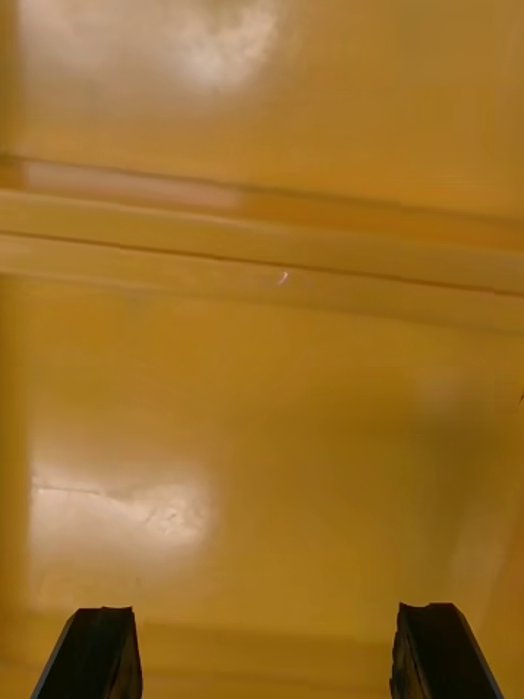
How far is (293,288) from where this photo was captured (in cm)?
21.1

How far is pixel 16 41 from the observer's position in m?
0.242

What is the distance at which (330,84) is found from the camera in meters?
0.246

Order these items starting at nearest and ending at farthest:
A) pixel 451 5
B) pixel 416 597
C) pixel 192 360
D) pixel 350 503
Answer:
pixel 451 5
pixel 192 360
pixel 350 503
pixel 416 597

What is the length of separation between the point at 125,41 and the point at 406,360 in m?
0.193

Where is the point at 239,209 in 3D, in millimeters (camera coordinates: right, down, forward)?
(-9, -57, 234)

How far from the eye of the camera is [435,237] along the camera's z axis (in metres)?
0.215

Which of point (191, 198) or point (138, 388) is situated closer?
point (191, 198)

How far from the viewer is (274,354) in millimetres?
289

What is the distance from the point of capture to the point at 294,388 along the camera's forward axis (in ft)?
0.969

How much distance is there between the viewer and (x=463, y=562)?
1.095 ft

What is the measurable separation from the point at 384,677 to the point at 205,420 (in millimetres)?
218

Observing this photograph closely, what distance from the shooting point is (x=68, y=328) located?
285mm

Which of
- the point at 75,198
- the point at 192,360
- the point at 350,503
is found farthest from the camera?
the point at 350,503

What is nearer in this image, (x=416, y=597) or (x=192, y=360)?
(x=192, y=360)

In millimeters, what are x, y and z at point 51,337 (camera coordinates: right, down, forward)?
(-104, -6, 287)

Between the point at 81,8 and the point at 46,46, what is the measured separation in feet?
0.071

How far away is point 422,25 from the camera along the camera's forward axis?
0.237 metres

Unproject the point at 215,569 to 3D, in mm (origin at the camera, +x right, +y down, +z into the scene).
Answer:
(-27, 130, 338)

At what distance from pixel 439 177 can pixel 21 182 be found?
0.593ft

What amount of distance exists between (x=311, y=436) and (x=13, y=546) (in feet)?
0.612

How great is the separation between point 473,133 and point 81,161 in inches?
6.88

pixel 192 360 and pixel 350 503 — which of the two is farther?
pixel 350 503
